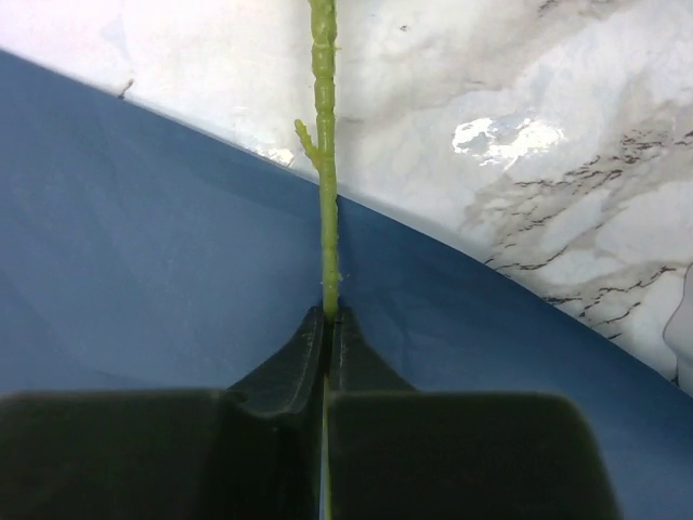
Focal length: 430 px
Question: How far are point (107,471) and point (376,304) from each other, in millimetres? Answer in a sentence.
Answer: The direct distance between point (107,471) and point (376,304) works out to 123 mm.

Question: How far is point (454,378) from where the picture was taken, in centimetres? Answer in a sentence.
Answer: Relative to the camera, point (454,378) sits at a depth of 15.7 cm.

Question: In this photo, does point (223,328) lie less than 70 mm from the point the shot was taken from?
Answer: no

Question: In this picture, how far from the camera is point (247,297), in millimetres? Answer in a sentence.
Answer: The camera sees point (247,297) at a depth of 150 mm.

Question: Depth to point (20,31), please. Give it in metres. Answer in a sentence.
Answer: Point (20,31) lies at roughly 0.130 m from the camera.

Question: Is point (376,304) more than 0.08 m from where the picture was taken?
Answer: yes

